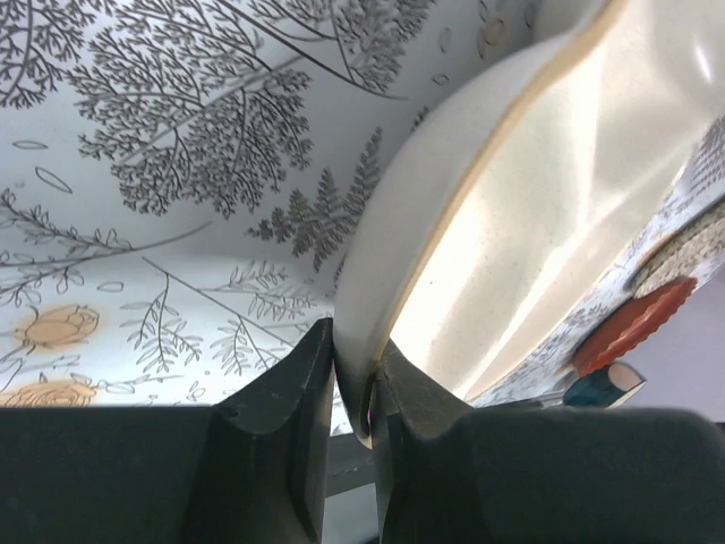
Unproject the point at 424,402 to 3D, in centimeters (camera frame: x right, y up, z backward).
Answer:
(1.2, -2.2, -7.8)

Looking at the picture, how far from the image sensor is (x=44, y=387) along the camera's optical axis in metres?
0.147

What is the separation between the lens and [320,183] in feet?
0.475

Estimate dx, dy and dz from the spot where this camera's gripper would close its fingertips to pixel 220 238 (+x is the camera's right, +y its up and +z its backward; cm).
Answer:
(-4.1, 3.0, 0.9)

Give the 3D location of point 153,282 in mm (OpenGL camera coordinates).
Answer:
(-63, -2, -139)

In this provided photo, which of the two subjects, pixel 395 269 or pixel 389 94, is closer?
pixel 395 269

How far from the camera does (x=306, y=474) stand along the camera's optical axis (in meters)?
0.064

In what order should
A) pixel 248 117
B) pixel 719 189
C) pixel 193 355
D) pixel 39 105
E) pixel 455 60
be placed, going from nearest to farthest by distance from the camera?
pixel 39 105 < pixel 248 117 < pixel 455 60 < pixel 193 355 < pixel 719 189

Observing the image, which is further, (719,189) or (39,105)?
(719,189)

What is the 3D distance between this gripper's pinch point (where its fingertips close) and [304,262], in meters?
0.035

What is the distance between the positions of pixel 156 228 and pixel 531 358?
415 mm

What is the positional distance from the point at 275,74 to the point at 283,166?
1.09 inches

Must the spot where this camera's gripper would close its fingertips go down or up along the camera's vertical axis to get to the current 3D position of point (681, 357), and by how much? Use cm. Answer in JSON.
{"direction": "down", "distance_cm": 11.5}

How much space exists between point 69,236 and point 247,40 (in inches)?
2.66

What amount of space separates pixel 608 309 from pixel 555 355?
2.94 inches

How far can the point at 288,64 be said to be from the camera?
0.367 feet

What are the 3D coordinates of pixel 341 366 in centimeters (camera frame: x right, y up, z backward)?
(-0.3, -2.4, -11.7)

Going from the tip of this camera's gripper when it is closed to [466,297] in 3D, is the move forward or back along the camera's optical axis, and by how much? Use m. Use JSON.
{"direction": "forward", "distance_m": 0.035}

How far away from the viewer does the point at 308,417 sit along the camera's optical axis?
2.85 inches

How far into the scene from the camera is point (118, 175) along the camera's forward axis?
0.361ft

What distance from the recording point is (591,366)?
0.534 metres

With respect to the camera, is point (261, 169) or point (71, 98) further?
point (261, 169)

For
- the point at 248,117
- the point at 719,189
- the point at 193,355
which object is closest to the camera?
the point at 248,117

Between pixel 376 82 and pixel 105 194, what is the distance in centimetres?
8.0

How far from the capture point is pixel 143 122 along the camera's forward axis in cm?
10.4

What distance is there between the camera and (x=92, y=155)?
104mm

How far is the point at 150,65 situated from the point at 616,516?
0.111 m
